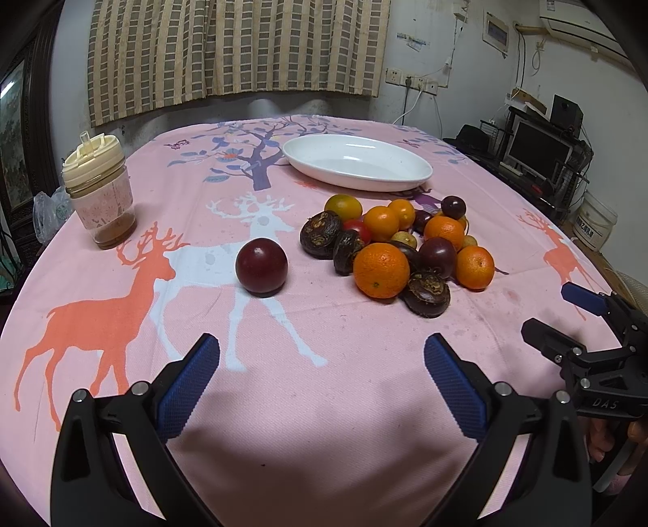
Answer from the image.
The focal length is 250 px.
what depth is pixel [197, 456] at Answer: 9.5 cm
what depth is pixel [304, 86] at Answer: 92.4 cm
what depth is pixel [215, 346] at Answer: 10.3 cm
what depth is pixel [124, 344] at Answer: 13.7 cm
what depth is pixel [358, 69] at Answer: 86.3 cm
